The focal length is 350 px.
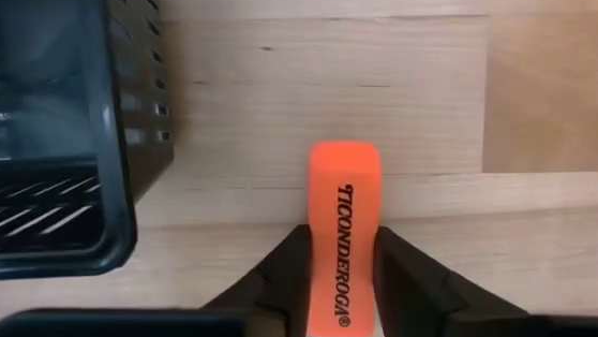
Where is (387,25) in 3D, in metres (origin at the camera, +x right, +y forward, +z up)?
(0.027, 0.105, 0.043)

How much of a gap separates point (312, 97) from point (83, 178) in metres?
0.07

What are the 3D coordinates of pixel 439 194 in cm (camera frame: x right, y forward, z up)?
(4.5, 10.9, -0.8)

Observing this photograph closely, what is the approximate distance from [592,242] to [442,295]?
0.270 feet

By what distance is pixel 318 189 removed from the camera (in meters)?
0.10

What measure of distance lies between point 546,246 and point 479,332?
83 millimetres

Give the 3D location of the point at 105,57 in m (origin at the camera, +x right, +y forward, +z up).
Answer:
(-0.031, 0.056, 0.017)

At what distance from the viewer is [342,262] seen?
102 millimetres

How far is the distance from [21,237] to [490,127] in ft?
0.40

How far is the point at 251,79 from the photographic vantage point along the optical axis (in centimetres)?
10.8

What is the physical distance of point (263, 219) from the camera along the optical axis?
0.11 m

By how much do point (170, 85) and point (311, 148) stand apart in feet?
0.16

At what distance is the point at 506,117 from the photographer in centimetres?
10.5

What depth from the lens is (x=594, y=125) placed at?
104mm

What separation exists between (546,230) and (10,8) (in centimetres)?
18.1

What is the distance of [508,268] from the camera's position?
0.11 metres

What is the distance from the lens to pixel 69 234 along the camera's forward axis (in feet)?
0.21

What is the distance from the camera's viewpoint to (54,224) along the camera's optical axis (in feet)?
0.23
